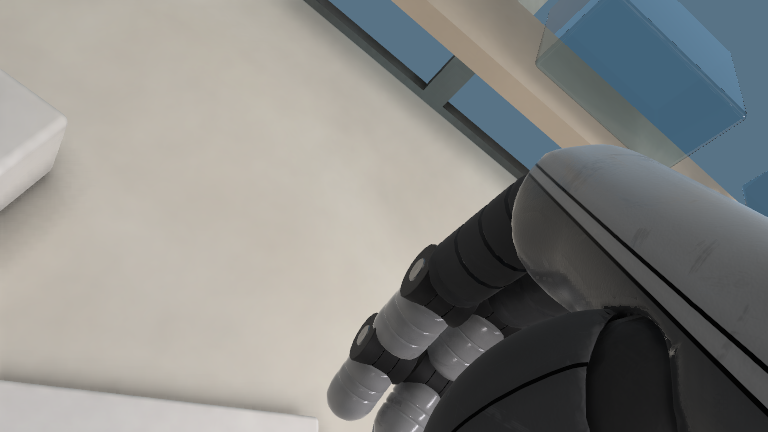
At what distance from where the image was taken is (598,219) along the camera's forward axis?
124 millimetres

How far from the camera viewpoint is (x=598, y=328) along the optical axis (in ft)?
0.340

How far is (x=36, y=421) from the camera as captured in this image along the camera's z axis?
0.432 meters

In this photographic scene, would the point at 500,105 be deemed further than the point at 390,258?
Yes

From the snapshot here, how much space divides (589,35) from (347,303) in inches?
27.54

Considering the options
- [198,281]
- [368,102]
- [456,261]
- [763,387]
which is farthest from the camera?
[368,102]

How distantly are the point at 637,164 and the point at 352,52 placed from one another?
0.838 metres

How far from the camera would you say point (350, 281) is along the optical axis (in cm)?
69.5

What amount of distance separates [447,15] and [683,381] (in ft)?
2.567

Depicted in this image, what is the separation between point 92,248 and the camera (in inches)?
21.39

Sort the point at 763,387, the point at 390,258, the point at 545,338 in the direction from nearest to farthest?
the point at 763,387 < the point at 545,338 < the point at 390,258

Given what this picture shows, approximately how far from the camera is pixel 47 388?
0.447 m

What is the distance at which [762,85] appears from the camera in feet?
3.408

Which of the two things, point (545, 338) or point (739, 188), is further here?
point (739, 188)

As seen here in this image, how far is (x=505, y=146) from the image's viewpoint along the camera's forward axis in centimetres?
126.5

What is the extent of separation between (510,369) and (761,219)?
0.050 m

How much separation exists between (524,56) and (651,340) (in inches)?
33.21

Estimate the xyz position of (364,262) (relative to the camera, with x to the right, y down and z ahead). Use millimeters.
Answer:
(-23, 55, 723)

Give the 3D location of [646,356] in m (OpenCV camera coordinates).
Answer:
(0.041, 0.022, 0.095)

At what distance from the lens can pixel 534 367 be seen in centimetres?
10.4

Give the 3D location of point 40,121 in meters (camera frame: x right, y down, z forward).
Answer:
(-0.274, -0.075, 0.489)

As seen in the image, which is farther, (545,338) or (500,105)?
(500,105)

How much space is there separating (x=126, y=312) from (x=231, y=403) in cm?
12.1
